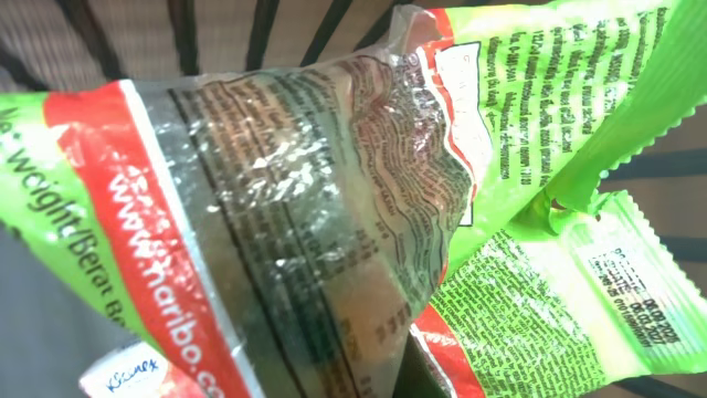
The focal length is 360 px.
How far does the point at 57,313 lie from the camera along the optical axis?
198 millimetres

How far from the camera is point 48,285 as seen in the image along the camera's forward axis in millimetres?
197

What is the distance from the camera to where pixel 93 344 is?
20.4 centimetres
